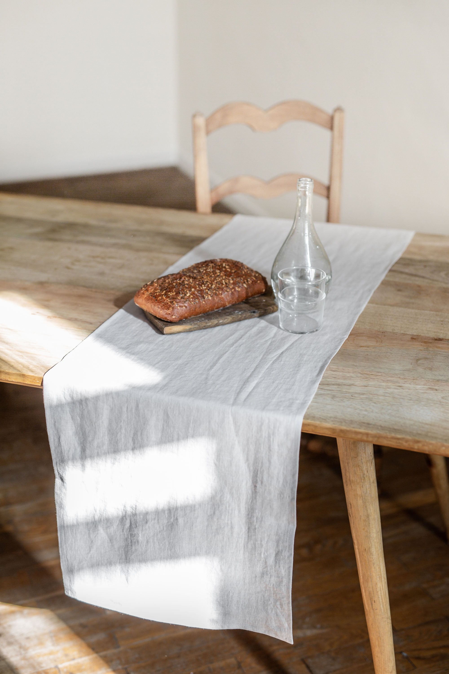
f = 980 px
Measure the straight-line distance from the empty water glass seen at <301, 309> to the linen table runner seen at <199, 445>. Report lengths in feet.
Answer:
1.1 feet
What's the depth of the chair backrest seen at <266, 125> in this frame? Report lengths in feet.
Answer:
8.4 feet
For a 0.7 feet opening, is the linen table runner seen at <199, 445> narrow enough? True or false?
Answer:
false
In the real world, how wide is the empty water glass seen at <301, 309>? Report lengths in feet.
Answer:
0.3 feet
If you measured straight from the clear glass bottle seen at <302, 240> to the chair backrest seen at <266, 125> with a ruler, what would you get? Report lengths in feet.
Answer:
2.5 feet
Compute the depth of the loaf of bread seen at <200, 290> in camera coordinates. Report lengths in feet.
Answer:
6.1 feet
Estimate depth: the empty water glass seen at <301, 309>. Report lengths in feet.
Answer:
5.9 feet
